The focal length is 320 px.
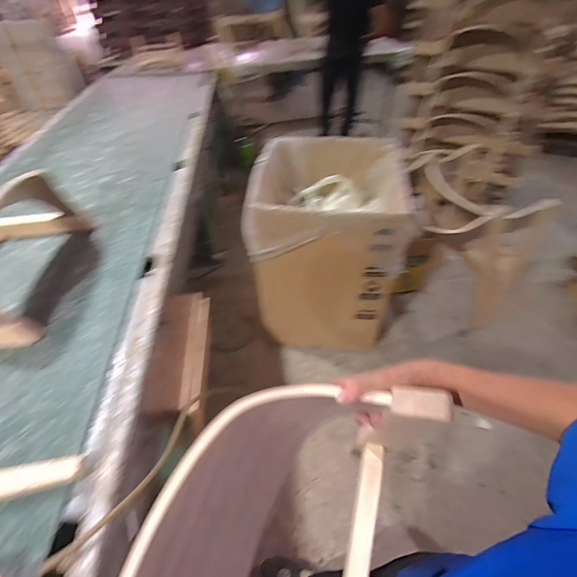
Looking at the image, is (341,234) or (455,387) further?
(341,234)

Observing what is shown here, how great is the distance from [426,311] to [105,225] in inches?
56.88

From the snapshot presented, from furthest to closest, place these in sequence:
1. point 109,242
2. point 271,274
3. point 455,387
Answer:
point 271,274 > point 109,242 > point 455,387

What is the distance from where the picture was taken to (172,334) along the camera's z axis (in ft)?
3.218

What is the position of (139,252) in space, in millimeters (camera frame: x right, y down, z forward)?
(-475, -115, 1025)

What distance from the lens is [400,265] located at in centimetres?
120.2

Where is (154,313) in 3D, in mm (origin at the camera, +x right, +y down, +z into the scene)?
(-358, 68, 858)

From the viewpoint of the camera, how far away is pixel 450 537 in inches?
43.20

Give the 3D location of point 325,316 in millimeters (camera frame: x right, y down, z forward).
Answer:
(160, 120, 1384)

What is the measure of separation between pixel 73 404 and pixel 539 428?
81.1 centimetres

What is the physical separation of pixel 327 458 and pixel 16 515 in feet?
3.160

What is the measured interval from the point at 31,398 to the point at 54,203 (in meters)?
0.639

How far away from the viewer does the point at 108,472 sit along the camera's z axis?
1.939 ft

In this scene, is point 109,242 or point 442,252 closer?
point 109,242

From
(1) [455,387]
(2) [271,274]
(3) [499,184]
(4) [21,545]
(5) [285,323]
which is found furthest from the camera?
(3) [499,184]

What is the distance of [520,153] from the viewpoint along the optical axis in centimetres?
202.8

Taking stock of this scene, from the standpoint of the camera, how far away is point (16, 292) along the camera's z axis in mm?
951

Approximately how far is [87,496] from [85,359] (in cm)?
30.5

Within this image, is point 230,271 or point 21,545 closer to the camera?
point 21,545

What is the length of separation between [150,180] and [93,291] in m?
0.659

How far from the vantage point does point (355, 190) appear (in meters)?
1.420

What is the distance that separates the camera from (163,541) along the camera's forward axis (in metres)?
0.336

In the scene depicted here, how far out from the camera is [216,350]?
4.962ft
